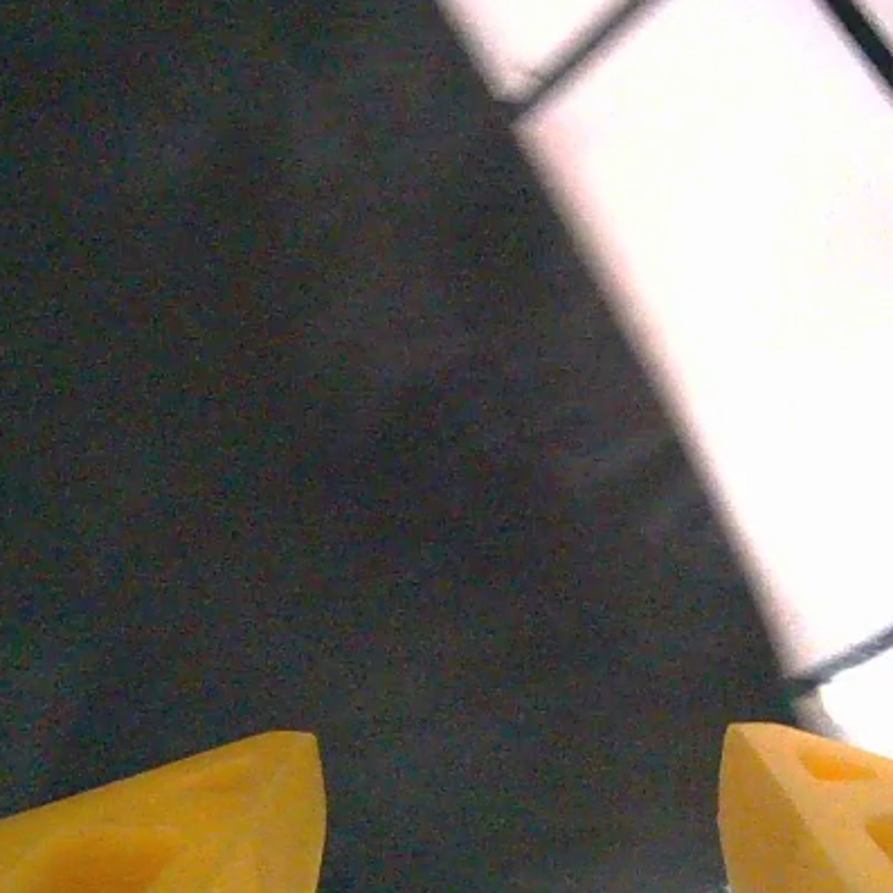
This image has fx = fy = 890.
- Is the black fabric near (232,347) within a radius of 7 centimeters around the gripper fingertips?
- nope
